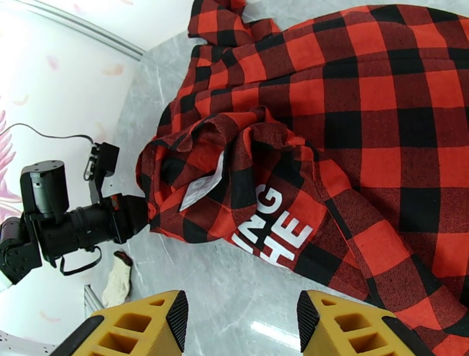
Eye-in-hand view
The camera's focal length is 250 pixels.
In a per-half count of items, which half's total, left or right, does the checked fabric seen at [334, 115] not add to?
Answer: Left.
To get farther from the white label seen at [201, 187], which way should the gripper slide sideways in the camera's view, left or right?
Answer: Right.
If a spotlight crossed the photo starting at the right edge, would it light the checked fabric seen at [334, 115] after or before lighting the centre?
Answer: Before.
